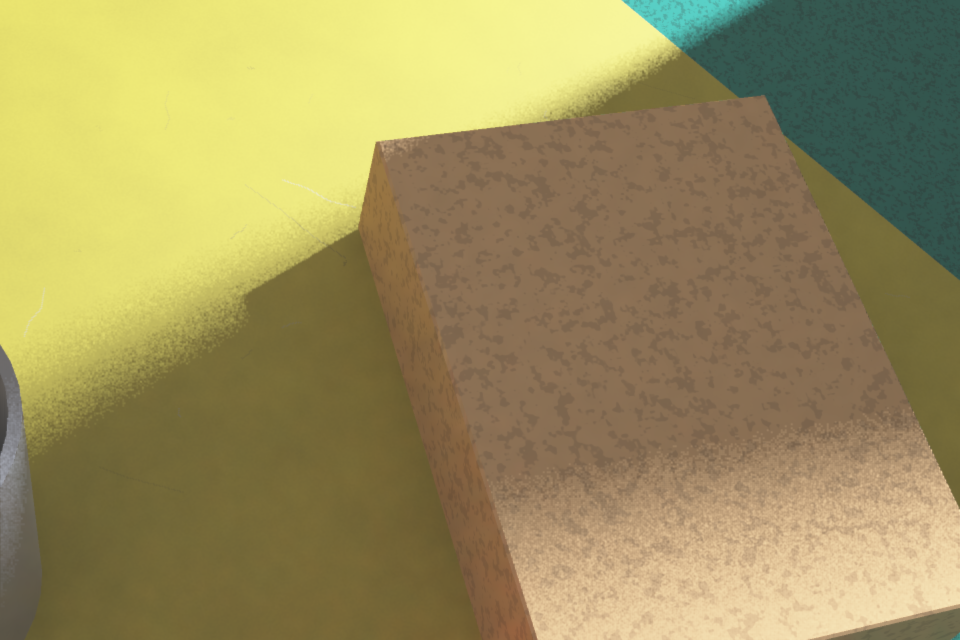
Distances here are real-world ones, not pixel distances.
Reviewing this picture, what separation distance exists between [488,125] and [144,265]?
0.416 feet

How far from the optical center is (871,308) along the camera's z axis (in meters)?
0.522

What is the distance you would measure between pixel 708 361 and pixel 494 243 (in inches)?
2.71

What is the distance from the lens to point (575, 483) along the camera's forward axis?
41.5 cm

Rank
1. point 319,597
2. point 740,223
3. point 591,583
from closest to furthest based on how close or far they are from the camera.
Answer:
point 591,583 < point 319,597 < point 740,223

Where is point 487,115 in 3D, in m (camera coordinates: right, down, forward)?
(0.003, -0.069, 0.535)

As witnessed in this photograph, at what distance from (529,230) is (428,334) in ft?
0.144

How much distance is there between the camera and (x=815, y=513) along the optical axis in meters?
0.424

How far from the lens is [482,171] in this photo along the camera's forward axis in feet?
1.523

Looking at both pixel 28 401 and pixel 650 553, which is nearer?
pixel 650 553

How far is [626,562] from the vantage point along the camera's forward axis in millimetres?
406

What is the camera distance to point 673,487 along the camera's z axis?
1.378 ft

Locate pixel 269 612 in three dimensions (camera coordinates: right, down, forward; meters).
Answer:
(-0.057, 0.079, 0.429)

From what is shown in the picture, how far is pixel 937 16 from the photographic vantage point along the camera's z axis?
1.976 feet

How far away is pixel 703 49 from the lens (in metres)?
0.571

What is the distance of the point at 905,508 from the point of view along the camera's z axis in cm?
43.0

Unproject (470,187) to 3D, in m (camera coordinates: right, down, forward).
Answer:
(-0.003, -0.038, 0.460)

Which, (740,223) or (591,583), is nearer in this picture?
(591,583)

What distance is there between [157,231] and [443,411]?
0.114 meters

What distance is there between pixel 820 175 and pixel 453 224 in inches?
6.28

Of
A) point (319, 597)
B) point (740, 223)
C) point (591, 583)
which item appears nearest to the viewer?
point (591, 583)

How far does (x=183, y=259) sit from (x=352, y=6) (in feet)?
0.398

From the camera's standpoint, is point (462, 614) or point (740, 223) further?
point (740, 223)
